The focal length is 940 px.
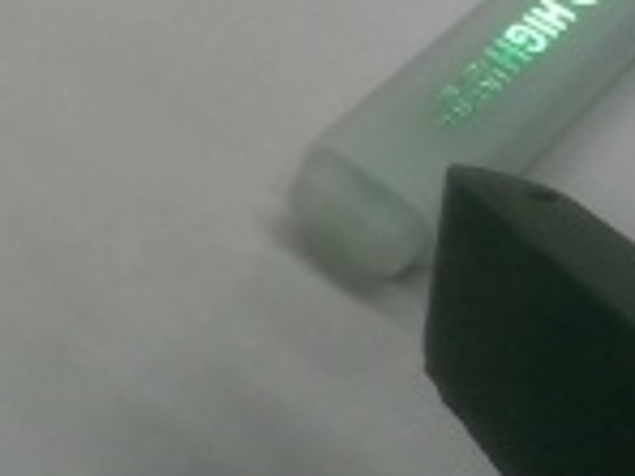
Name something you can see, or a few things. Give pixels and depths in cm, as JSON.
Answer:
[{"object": "highlighter", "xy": [525, 66], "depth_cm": 17.1}]

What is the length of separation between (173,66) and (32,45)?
0.027 meters

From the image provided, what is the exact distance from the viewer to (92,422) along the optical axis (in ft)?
0.446

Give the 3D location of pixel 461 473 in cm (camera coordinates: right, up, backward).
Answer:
(1.9, -3.3, -14.3)

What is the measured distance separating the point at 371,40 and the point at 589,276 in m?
0.106

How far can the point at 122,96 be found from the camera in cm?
16.6

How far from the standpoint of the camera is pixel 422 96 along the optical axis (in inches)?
6.41

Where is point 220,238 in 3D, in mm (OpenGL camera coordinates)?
(-16, 0, -155)

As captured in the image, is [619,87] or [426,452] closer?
[426,452]

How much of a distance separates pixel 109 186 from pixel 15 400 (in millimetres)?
40

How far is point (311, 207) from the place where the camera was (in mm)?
157

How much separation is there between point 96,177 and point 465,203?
78mm

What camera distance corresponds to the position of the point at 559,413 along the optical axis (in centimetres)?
8.8

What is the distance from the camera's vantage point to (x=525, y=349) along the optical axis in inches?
3.61

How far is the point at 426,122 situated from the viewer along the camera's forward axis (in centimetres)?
16.0

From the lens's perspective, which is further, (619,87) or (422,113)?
(619,87)

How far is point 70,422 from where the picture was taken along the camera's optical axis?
135mm
